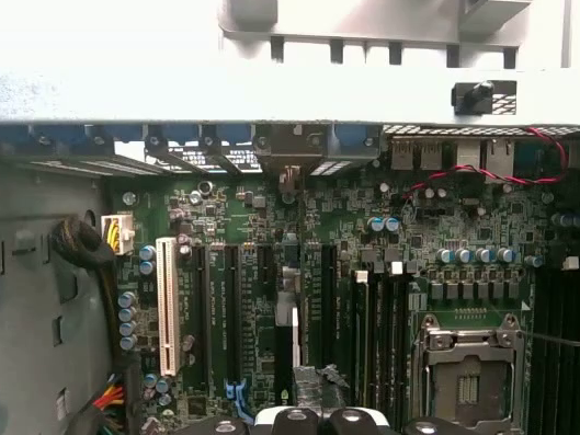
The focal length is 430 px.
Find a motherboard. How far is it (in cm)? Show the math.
Position in the image: (368, 283)
Opposite edges: (118, 288), (534, 292)
Apparent size = √((534 - 118)² + (292 - 288)²) = 416 px
True size ≈ 27.5 cm
Depth = focal length · true size / apparent size = 430 · 27.5 / 416 = 28.4 cm
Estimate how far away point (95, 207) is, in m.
0.26
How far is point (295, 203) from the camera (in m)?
0.28
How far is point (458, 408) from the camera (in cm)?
29.1
